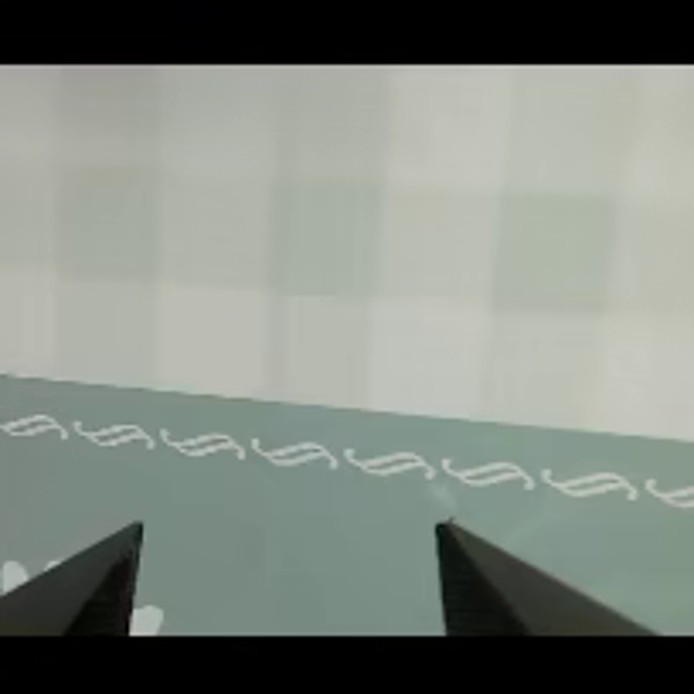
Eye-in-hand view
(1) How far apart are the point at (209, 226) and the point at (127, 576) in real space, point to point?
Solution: Between the point at (209, 226) and the point at (127, 576), the distance is 149 mm.
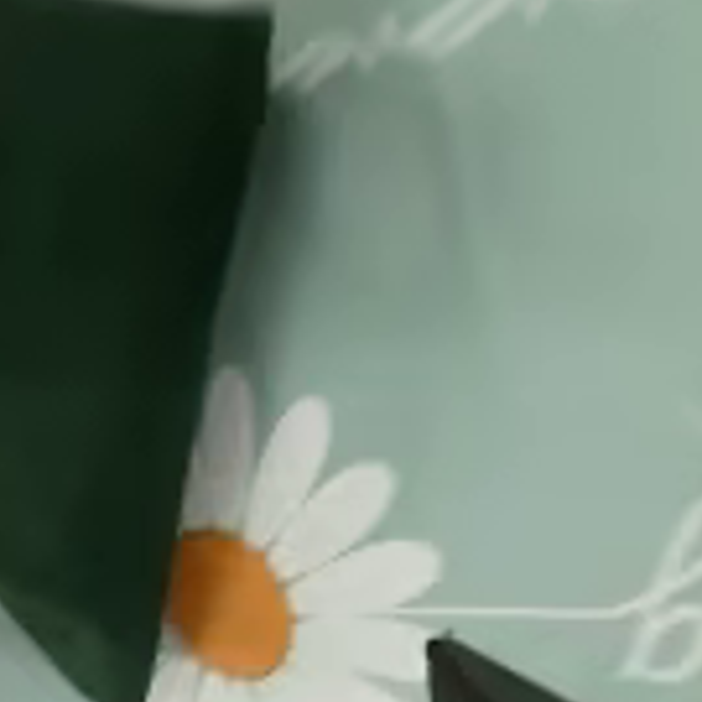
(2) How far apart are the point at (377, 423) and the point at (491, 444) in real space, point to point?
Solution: Between the point at (377, 423) and the point at (491, 444), the distance is 26 mm.
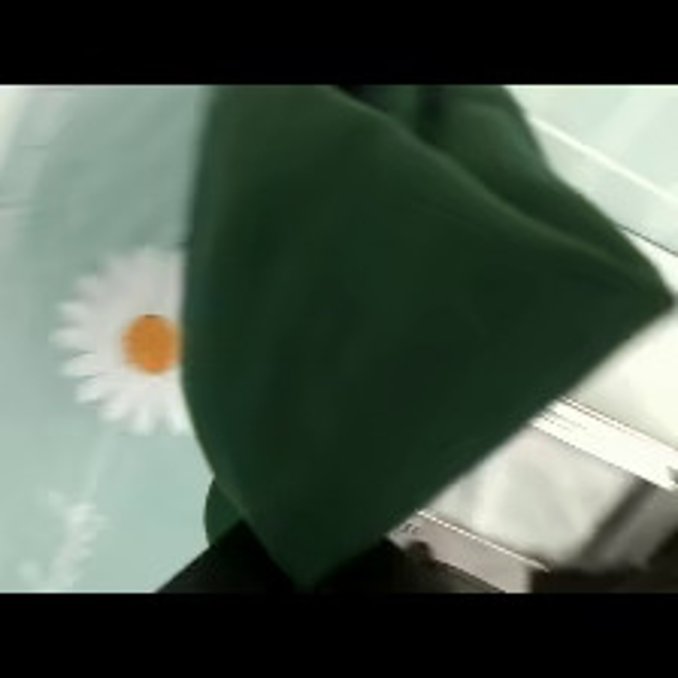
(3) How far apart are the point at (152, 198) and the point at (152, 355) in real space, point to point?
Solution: Between the point at (152, 198) and the point at (152, 355), the distance is 102 mm.
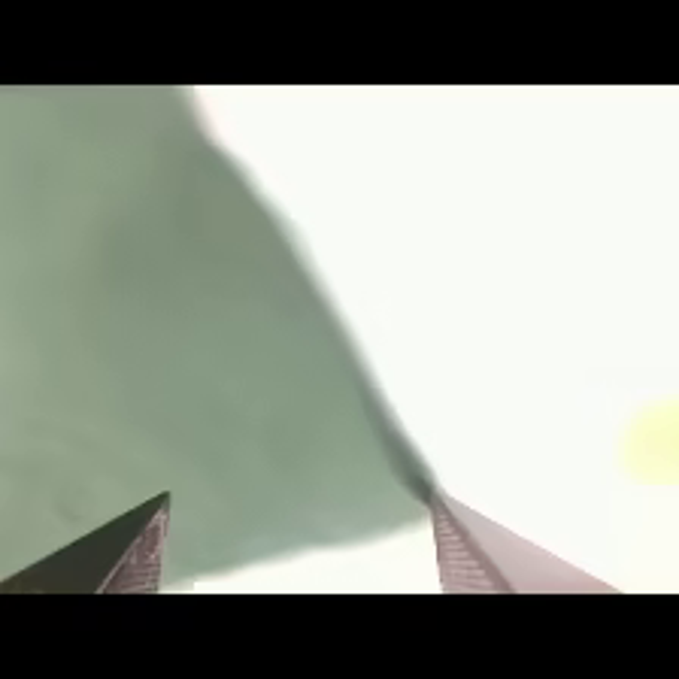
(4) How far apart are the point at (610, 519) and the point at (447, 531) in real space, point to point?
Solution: Between the point at (610, 519) and the point at (447, 531), the distance is 65 mm.
